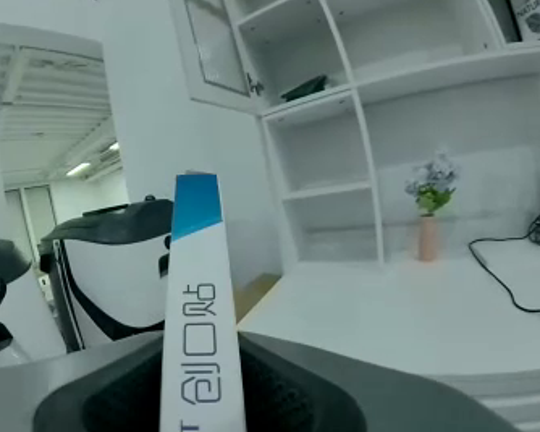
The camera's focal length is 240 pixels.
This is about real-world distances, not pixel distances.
The vector from the point at (272, 160) to the point at (251, 182) has a length of 0.328 meters.
A string stretched from the point at (50, 91) to the point at (259, 254) would measure 2.972 meters.
Relative to the camera, the point at (5, 230) sits at a depth of 0.748 meters.
